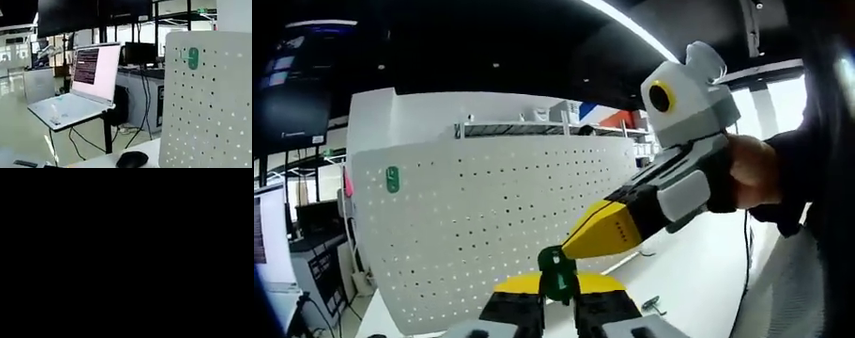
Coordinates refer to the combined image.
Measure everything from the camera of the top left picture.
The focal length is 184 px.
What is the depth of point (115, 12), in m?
0.536
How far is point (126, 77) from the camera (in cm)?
265.2
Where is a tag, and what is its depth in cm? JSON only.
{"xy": [193, 57], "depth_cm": 33.3}
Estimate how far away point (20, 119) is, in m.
3.043
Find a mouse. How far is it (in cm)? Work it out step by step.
Location: (132, 160)
Edge pixels: (117, 161), (147, 161)
Apparent size = 147 - 117 = 30 px
Actual size ≈ 8.9 cm
Distance = focal length * actual size / apparent size = 184 * 8.9 / 30 = 54.6 cm
